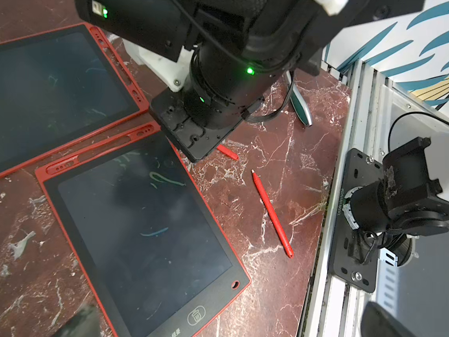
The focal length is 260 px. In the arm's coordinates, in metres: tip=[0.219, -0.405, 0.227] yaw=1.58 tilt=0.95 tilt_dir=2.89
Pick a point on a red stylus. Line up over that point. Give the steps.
Red stylus: pixel (255, 179)
Where the gripper would land: (160, 301)
Gap right in the image ≈ 0.113 m
Gap up in the image ≈ 0.142 m
Image right, in the arm's axes = (cos(yaw), sin(yaw)) = (cos(1.58), sin(1.58)) = (-0.009, 1.000)
Image up, in the arm's axes = (-sin(yaw), cos(yaw)) = (-1.000, -0.009)
Move = gap right × image right + gap up × image up = 0.113 × (-0.009, 1.000) + 0.142 × (-1.000, -0.009) = (-0.143, 0.112) m
New position = tip + move = (0.219, -0.405) + (-0.143, 0.112) = (0.076, -0.293) m
Length of the move = √((-0.143)² + 0.112²) = 0.182 m
Lined up already (within 0.02 m)? 0.182 ≥ 0.02, so no
